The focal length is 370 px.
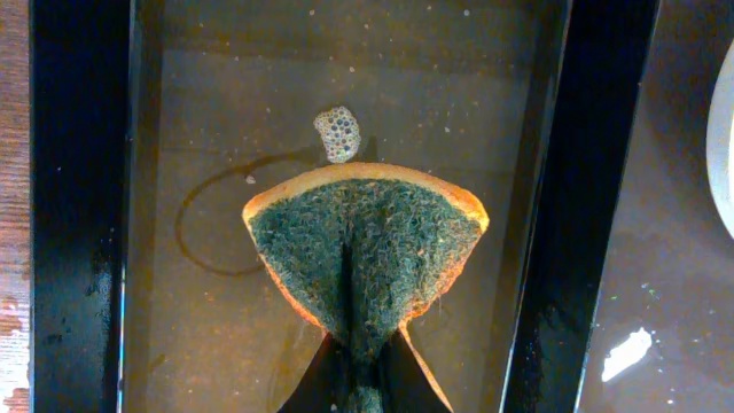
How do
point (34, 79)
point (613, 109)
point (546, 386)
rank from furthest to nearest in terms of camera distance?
point (546, 386)
point (613, 109)
point (34, 79)

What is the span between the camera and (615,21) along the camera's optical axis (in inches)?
5.19

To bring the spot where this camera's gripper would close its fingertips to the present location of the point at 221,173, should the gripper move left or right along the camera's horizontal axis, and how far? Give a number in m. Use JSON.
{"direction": "left", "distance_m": 0.060}

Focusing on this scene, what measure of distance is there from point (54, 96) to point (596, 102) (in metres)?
0.185

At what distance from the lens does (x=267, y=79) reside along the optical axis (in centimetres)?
15.1

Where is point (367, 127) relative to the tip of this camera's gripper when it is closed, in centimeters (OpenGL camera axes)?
(0.1, 6.7, -6.1)

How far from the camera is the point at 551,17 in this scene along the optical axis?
155mm

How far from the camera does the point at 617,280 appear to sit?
17.4 cm

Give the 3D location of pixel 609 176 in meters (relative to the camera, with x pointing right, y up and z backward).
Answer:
(0.084, 0.011, -0.129)

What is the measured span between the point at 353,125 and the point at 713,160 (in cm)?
15.1

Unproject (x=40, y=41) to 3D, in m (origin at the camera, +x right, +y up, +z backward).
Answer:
(-0.097, 0.049, -0.109)

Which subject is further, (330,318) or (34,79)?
(34,79)

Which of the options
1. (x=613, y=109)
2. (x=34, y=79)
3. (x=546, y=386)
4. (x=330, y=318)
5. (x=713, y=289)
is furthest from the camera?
(x=713, y=289)

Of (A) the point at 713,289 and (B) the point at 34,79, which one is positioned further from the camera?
(A) the point at 713,289

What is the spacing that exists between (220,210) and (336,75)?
7.4cm

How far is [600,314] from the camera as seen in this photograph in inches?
6.94

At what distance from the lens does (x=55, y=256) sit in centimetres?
12.2

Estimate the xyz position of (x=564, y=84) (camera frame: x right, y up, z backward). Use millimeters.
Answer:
(83, 52, -156)

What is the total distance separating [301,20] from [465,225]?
0.112m

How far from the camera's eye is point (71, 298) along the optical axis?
0.131 metres

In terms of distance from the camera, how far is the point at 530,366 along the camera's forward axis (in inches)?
6.35

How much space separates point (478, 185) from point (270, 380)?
128 millimetres

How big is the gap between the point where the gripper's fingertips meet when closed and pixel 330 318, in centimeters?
1.8

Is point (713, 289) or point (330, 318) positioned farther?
point (713, 289)

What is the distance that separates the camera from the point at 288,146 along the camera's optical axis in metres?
0.155

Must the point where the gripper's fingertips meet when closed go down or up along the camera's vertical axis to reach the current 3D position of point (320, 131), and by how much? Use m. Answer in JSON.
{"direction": "up", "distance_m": 0.065}
